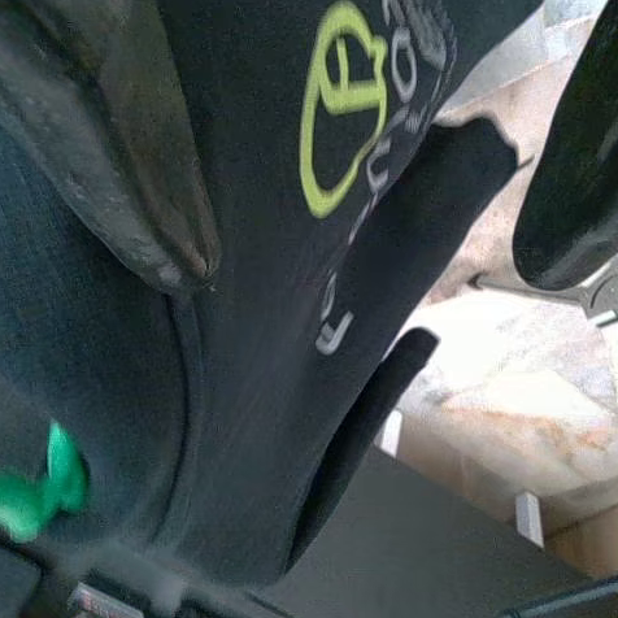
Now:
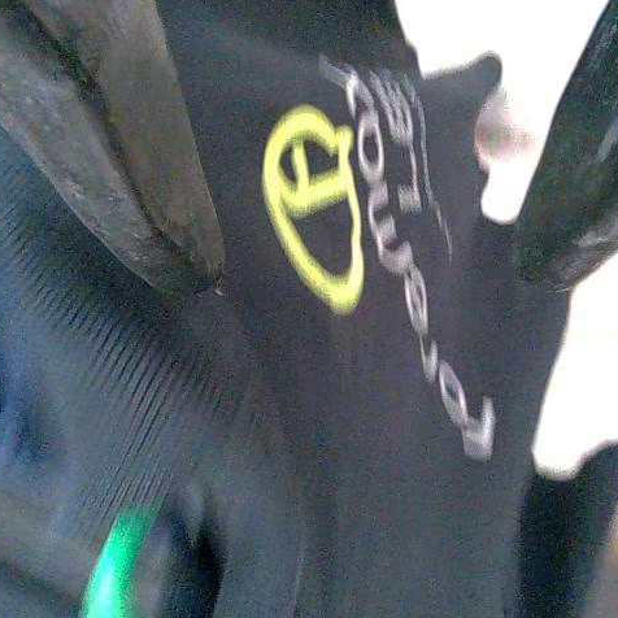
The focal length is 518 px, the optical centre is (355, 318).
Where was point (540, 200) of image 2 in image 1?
on the gripper
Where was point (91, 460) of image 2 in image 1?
out of view
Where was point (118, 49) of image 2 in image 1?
on the gripper
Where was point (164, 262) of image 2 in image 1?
on the gripper
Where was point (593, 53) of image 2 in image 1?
on the gripper
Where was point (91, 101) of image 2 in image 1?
on the gripper
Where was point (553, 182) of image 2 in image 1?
on the gripper
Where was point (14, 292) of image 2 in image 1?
out of view
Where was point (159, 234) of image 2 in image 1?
on the gripper
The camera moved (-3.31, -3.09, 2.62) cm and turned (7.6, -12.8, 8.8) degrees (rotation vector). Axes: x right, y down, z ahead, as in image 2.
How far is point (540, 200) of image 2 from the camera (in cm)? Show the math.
Match in image 1: it moves with the camera, so can't triangulate
Depth ≈ 8.7 cm
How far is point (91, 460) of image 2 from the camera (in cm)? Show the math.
Match in image 1: out of view, so can't triangulate
Depth ≈ 9.0 cm
